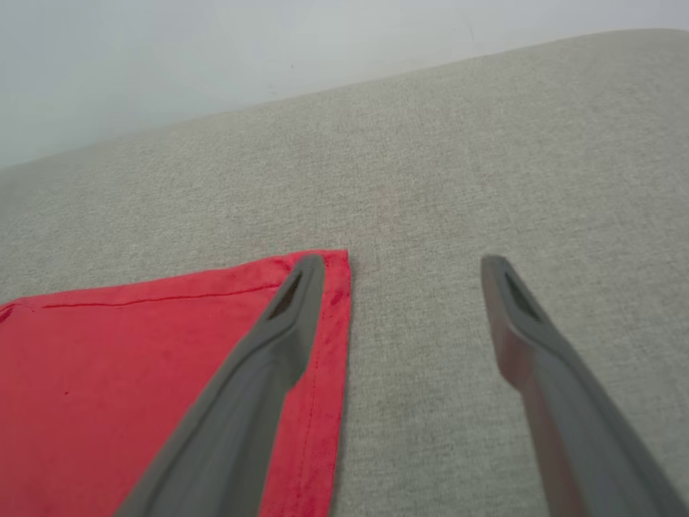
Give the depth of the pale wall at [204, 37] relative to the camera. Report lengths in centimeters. Roughly 50.2 centimeters
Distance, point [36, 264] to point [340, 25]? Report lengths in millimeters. Roughly 401 millimeters
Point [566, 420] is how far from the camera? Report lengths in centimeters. Roughly 6.2 centimeters
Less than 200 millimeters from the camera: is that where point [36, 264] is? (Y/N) N
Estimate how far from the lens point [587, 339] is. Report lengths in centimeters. Roughly 15.7 centimeters
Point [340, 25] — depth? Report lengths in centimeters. Roughly 48.1 centimeters
